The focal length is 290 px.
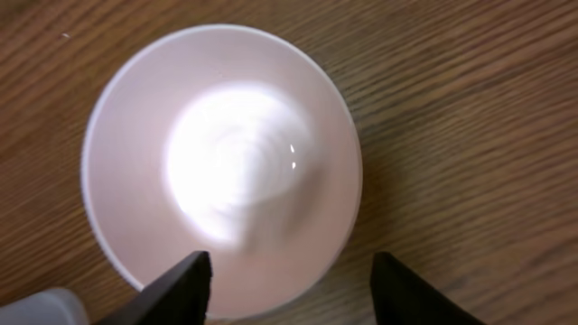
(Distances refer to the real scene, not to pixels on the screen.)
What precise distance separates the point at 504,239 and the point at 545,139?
0.054 meters

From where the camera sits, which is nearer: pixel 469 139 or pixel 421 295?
pixel 421 295

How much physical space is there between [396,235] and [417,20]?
11.3 cm

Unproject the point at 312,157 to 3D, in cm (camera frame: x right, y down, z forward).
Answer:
(1.4, -0.2, 15.7)

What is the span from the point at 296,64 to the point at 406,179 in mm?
83

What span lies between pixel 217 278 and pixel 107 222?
5.6cm

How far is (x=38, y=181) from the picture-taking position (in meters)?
0.186

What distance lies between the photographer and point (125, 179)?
13.8cm

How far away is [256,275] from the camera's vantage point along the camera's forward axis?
142mm

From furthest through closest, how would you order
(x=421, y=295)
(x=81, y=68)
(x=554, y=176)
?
(x=81, y=68)
(x=554, y=176)
(x=421, y=295)

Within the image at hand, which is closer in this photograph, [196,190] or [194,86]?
[194,86]

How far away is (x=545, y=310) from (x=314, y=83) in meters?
0.161

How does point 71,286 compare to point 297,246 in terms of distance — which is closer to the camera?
point 297,246

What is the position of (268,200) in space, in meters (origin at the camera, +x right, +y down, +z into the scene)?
(-0.010, 0.022, 0.163)

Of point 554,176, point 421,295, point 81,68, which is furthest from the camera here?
point 81,68

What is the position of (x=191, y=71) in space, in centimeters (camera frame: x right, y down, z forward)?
(-4.4, -4.2, 13.6)

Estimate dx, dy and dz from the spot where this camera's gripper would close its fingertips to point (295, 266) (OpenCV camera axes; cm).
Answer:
(0.5, 1.5, 4.3)

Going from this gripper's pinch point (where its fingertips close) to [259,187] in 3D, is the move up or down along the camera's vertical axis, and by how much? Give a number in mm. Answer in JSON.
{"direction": "up", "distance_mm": 20}

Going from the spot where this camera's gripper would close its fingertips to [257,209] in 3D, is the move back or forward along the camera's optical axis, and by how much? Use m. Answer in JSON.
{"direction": "forward", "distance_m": 0.070}

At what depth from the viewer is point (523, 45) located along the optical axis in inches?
5.69

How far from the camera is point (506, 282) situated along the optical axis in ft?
0.485

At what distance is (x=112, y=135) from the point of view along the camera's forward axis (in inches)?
5.10

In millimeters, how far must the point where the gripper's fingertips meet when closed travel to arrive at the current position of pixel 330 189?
65

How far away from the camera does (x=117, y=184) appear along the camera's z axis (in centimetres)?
13.4

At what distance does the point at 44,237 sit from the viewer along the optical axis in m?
0.186

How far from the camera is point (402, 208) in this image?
155mm

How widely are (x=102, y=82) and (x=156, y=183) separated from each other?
8.0 cm
